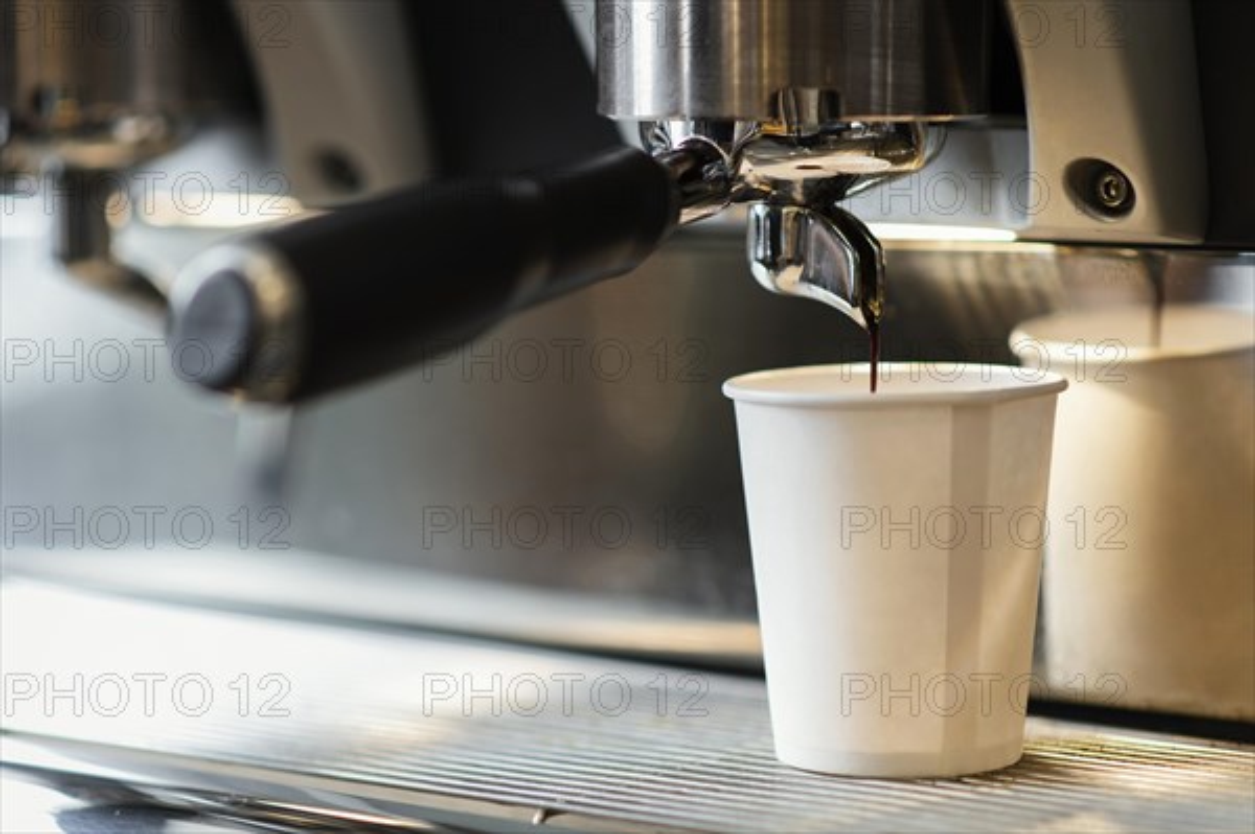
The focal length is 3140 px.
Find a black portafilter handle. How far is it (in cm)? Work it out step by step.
Position in the image: (408, 272)
Edge pixels: (170, 348), (676, 193)
Apparent size = sqrt((676 - 170)**2 + (348 - 193)**2) = 529 px
True size ~ 9.5 cm
Depth = focal length * true size / apparent size = 3140 * 9.5 / 529 = 56.4 cm
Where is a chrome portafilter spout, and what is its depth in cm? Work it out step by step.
Position in the image: (818, 258)
Edge pixels: (749, 222), (883, 291)
Apparent size = sqrt((883 - 749)**2 + (291 - 222)**2) = 151 px
True size ~ 3.5 cm
Depth = focal length * true size / apparent size = 3140 * 3.5 / 151 = 72.8 cm
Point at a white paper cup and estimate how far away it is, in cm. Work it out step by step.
Position in the image: (896, 561)
Edge pixels: (892, 364), (900, 774)
Apparent size = sqrt((900 - 892)**2 + (774 - 364)**2) = 410 px
True size ~ 9.8 cm
Depth = focal length * true size / apparent size = 3140 * 9.8 / 410 = 75.1 cm
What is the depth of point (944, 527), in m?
0.74
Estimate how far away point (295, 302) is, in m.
0.54
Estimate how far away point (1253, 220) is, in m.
0.76
